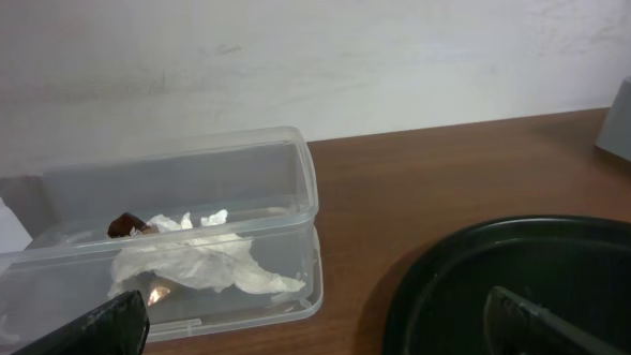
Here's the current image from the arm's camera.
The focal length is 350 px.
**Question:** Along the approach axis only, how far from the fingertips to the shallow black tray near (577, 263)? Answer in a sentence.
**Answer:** In the pointing direction, the distance still to close between the jaws and the shallow black tray near (577, 263) is 0.193 metres.

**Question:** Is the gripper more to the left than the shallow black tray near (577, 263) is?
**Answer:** yes

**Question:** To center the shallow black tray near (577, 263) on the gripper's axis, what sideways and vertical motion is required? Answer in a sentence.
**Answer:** It's 0.249 metres to the right and 0.139 metres down in the gripper's frame.

